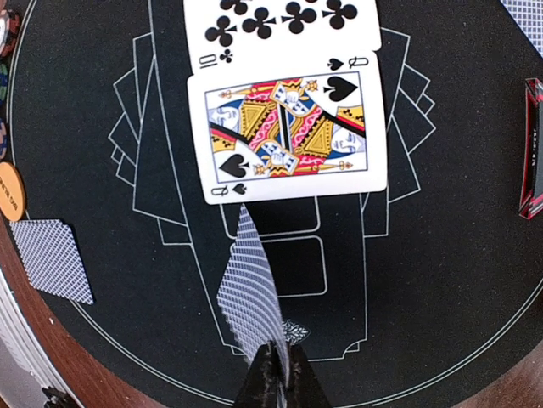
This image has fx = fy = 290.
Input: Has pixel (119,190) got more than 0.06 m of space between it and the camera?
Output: Yes
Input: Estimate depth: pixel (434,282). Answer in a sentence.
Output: From where the picture was taken, pixel (434,282) is about 0.13 m away.
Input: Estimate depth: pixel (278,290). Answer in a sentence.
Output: The distance from the camera to pixel (278,290) is 0.14 m.
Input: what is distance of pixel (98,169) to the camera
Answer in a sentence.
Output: The distance between the lens and pixel (98,169) is 0.14 m.
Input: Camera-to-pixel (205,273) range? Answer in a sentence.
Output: Relative to the camera, pixel (205,273) sits at a depth of 0.15 m.
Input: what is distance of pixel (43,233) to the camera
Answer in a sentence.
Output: The depth of pixel (43,233) is 0.16 m.
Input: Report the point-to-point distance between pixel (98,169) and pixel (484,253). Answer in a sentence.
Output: distance from pixel (98,169) to pixel (484,253) is roughly 0.22 m
